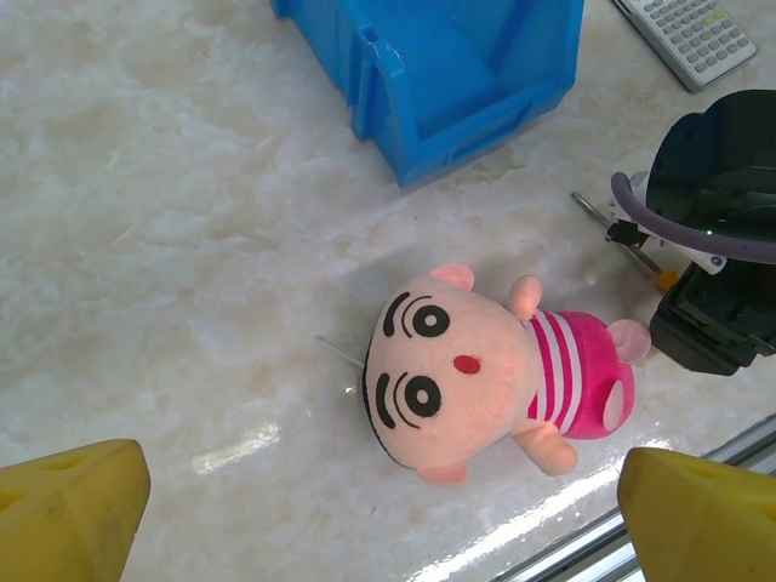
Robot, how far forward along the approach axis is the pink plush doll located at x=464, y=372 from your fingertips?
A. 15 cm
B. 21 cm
A

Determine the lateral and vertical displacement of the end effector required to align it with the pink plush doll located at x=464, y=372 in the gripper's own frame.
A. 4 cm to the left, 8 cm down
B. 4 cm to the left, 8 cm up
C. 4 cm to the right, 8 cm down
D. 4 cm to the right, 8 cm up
C

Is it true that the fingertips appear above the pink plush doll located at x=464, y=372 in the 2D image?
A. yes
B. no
B

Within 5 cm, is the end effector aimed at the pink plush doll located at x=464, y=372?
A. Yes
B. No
B

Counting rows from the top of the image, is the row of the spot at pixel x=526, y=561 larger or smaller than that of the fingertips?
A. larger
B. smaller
A

